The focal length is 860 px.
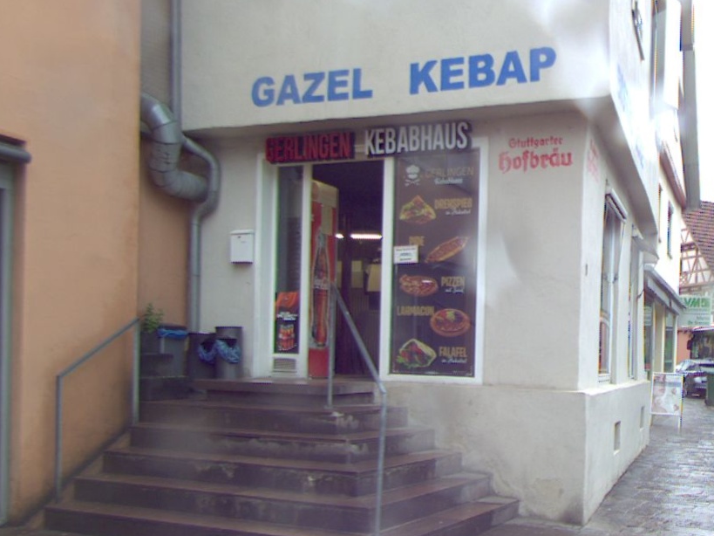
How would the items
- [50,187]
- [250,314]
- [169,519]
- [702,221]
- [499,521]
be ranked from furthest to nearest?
[702,221]
[250,314]
[50,187]
[499,521]
[169,519]

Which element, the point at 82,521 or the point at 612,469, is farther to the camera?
the point at 612,469

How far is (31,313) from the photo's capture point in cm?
729

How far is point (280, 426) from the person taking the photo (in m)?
7.20

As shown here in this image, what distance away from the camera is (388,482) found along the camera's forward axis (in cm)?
654

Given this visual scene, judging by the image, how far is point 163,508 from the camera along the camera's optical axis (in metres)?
6.58

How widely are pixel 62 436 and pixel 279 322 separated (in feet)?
7.77

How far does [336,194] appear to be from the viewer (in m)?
11.5

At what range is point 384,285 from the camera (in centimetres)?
816

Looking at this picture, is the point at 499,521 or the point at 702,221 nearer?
the point at 499,521

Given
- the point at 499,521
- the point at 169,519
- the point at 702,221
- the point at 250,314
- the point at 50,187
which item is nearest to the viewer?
the point at 169,519

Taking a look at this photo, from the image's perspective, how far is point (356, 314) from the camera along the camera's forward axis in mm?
12078

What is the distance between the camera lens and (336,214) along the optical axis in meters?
11.7

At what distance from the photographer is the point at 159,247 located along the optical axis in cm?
917

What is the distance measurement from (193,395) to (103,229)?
1.71 metres

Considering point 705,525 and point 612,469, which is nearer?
point 705,525

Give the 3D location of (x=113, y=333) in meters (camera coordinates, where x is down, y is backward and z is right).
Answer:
(0.57, -7.99, -2.06)

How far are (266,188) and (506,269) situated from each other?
284cm

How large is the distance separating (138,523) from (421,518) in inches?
79.7

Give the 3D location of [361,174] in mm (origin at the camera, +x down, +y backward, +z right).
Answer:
(-1054, -10599, 87)

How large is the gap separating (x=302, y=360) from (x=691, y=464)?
519cm

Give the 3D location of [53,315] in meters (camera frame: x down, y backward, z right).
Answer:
(0.40, -7.46, -2.37)

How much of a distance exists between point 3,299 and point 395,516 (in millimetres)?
3453
